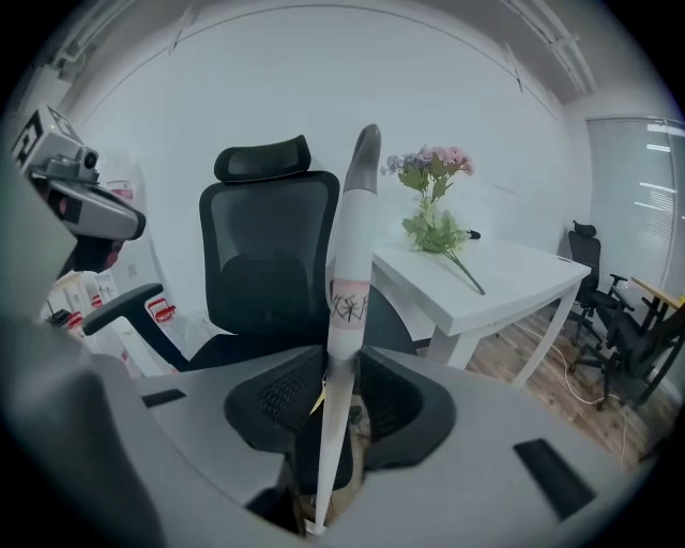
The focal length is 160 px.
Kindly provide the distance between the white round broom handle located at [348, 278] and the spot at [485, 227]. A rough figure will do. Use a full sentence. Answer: A string stretched from the white round broom handle located at [348, 278] to the spot at [485, 227] would measure 105 centimeters.
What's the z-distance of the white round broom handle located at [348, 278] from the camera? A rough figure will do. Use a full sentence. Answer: In camera coordinates, the white round broom handle located at [348, 278] has a depth of 10 centimeters.
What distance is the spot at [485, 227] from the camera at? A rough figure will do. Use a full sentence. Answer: The distance from the camera to the spot at [485, 227] is 73 centimeters.
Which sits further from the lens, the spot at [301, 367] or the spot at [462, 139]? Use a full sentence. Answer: Ranking the spot at [462, 139] and the spot at [301, 367] by depth, the farther comes out as the spot at [462, 139].
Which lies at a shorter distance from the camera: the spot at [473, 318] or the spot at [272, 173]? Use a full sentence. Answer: In this photo, of the spot at [473, 318] and the spot at [272, 173], the one closer to the camera is the spot at [473, 318].
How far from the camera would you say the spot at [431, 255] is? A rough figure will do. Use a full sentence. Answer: From the viewpoint of this photo, the spot at [431, 255] is 34 centimeters away.
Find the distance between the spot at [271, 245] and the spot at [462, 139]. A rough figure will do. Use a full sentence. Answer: Going straight from the spot at [271, 245] to the spot at [462, 139] covers 100 centimeters.
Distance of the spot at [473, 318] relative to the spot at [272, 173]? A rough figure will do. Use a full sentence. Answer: The distance of the spot at [272, 173] from the spot at [473, 318] is about 63 centimeters.
